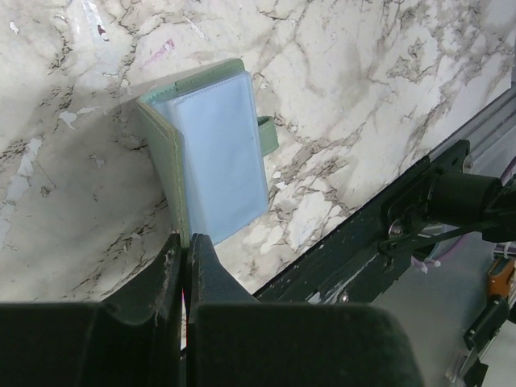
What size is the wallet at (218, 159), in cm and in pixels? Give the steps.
Actual size ≈ 9.7 cm
Edges: (191, 76), (241, 227)
Apparent size = √((241 - 191)² + (227 - 76)²) = 159 px
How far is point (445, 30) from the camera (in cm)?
37.2
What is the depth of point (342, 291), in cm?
35.5
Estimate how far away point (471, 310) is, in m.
0.634
